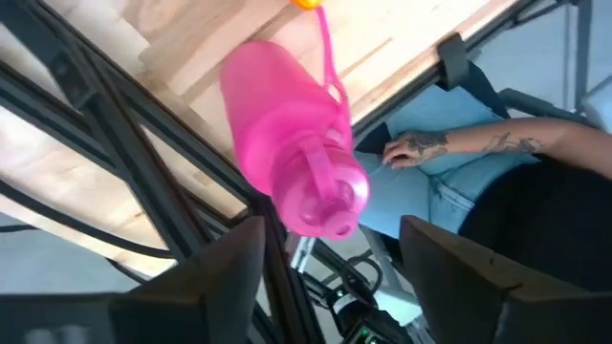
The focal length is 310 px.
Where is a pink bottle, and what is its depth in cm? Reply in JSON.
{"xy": [290, 120], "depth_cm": 17.1}
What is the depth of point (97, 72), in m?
0.215
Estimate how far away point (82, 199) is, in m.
0.309
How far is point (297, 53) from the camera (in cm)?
28.7
